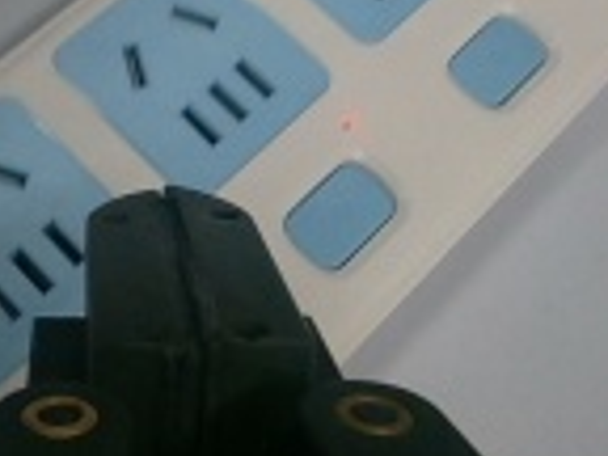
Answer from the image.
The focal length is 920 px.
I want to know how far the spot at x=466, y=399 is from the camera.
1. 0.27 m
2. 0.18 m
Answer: 2
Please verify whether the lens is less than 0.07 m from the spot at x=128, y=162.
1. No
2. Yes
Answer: 1
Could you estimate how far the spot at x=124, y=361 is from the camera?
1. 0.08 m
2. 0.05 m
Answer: 1
